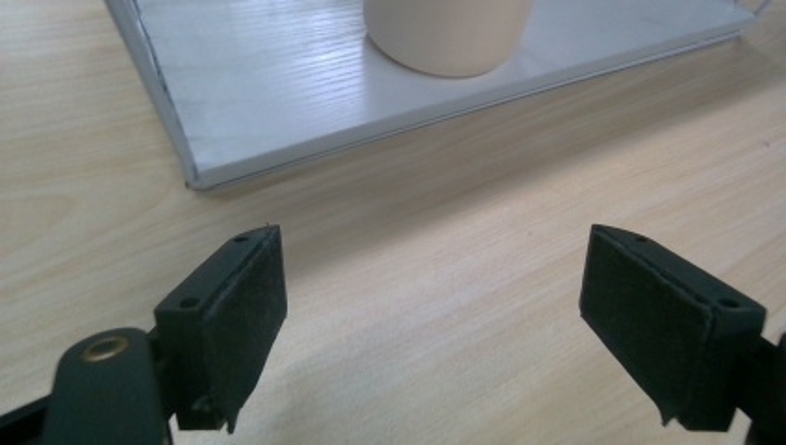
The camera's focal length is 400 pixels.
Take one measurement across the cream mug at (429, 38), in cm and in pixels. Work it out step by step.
Real span ≈ 7.5 cm
Endpoints: (371, 38), (519, 38)
Apparent span = 519 - 371 = 148 px
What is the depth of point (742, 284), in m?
0.174
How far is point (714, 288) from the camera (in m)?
0.068
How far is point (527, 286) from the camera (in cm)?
16.0
